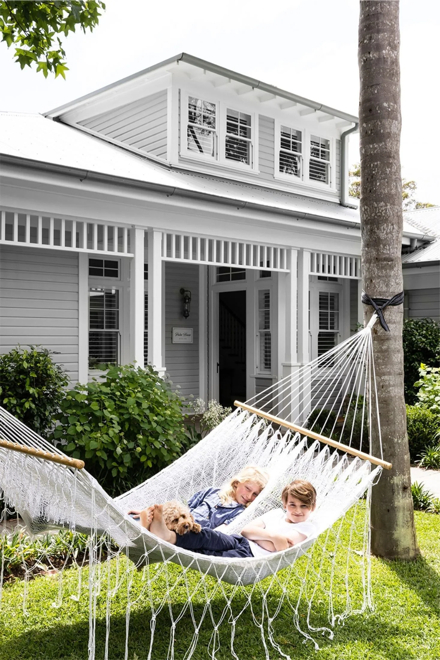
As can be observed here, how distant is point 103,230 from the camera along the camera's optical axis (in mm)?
5977

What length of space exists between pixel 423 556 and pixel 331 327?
653 cm

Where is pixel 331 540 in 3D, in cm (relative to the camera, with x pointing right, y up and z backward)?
(79, -149, -432)

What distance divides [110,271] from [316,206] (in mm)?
3243

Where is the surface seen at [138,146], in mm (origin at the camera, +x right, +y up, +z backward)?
(-1084, 2429, -8102)

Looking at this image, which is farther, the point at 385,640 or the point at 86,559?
the point at 86,559

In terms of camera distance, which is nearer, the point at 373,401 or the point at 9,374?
the point at 373,401

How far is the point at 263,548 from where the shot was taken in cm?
298

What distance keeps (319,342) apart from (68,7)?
6.95 m

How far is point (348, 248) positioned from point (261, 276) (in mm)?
1425

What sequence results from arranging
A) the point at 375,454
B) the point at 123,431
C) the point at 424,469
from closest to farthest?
the point at 375,454
the point at 123,431
the point at 424,469

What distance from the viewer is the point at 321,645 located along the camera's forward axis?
2.85m

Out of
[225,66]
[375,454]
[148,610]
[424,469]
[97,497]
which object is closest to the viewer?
[97,497]

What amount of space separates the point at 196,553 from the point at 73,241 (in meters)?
3.61

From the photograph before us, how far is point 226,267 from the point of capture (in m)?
9.62

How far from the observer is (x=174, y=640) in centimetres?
290

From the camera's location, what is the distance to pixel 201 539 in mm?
2797

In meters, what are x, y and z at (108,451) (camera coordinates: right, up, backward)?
(-0.87, -0.95, -4.77)

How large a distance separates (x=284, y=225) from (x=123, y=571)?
477cm

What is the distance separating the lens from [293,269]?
773 centimetres

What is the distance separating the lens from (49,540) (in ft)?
12.8

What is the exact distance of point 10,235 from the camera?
680 centimetres

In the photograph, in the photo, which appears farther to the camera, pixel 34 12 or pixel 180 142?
pixel 180 142
